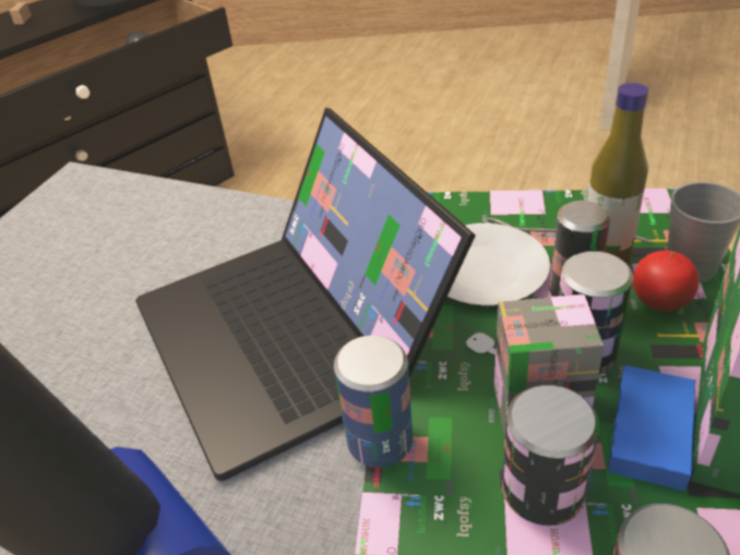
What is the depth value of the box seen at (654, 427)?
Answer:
68.2 centimetres
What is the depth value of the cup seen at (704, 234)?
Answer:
80.4 centimetres
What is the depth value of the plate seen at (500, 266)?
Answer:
90.4 centimetres
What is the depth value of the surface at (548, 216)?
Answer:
97.9 centimetres
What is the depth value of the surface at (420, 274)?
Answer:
73.4 centimetres
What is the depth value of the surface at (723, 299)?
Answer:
70.0 centimetres
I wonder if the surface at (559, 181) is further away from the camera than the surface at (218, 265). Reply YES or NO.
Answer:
YES
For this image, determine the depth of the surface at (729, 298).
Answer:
65.8 centimetres
